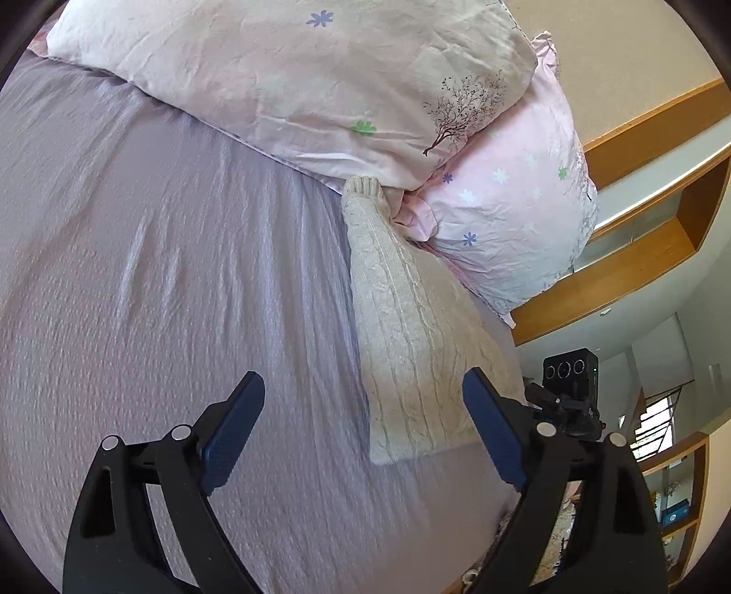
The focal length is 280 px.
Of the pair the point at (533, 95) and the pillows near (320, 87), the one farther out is the point at (533, 95).
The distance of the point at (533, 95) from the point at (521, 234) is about 23.4 cm.
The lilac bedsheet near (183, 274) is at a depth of 13.9 cm.
